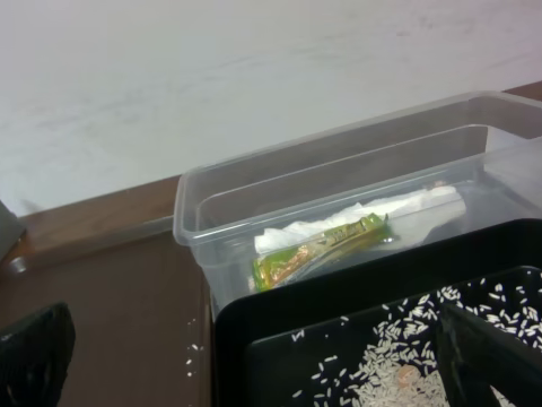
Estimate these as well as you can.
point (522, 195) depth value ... 30.1 cm
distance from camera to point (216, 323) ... 26.6 cm
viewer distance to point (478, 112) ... 37.8 cm
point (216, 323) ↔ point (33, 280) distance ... 31.0 cm
